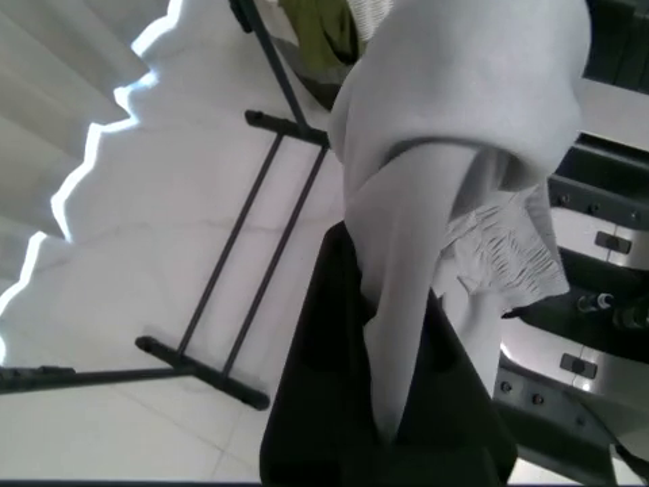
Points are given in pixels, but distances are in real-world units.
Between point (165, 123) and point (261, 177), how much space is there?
14.75 inches

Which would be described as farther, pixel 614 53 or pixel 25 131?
pixel 25 131

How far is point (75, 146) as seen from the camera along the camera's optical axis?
4.344 feet

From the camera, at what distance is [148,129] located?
4.494 feet

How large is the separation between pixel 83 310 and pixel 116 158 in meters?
0.469

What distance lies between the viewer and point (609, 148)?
0.373 m

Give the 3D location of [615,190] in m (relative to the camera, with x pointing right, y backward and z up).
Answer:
(0.261, -0.396, 0.048)

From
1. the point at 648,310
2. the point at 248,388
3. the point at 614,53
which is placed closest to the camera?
the point at 648,310

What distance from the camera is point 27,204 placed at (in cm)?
124.2

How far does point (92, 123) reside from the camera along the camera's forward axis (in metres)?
1.360

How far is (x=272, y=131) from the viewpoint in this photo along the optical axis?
131.1 centimetres

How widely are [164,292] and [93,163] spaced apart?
1.619 feet

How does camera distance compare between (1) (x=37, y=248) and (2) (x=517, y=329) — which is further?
(1) (x=37, y=248)

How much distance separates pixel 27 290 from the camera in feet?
4.250

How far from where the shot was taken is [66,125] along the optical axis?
128.9 centimetres

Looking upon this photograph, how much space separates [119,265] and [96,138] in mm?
425

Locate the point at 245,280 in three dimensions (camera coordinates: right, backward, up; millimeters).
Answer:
(-217, -1203, -102)

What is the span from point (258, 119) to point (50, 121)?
1.915 feet

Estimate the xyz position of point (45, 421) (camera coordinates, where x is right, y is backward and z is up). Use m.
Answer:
(-0.766, -1.190, -0.488)

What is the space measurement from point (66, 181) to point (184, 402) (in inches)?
30.18

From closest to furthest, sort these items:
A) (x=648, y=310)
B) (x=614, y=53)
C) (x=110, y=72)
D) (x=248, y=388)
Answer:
(x=648, y=310)
(x=614, y=53)
(x=248, y=388)
(x=110, y=72)

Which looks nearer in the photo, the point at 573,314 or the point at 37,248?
the point at 573,314

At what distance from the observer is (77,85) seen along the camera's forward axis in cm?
122.4
